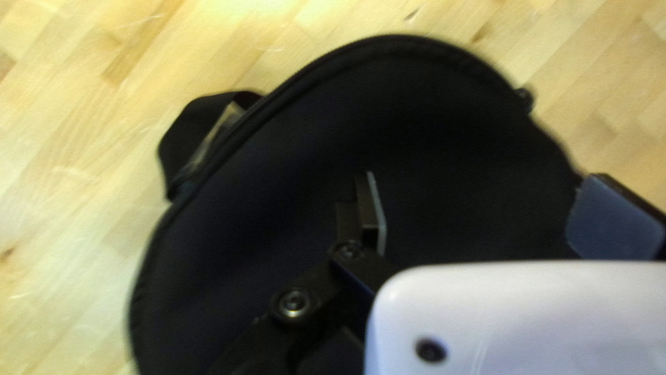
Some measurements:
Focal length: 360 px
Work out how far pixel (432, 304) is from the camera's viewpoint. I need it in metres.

0.080 m

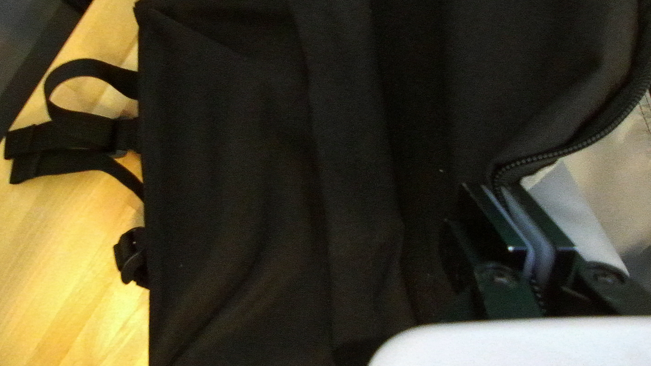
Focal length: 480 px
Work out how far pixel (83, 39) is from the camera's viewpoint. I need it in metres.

0.442 m

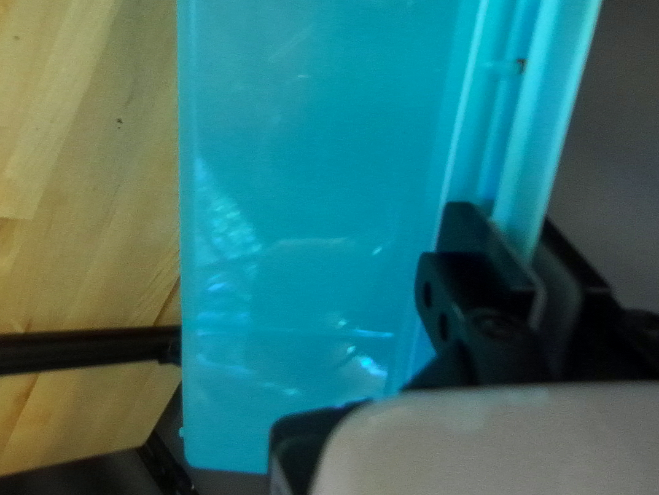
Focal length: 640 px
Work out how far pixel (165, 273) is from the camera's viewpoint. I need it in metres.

0.483 m

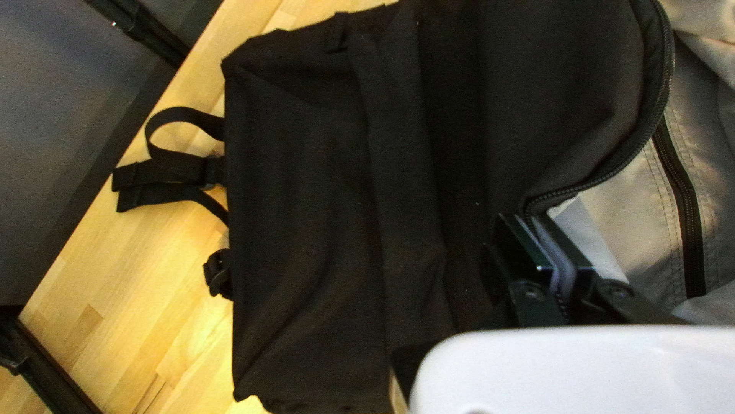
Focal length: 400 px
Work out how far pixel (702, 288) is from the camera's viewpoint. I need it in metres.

0.269 m

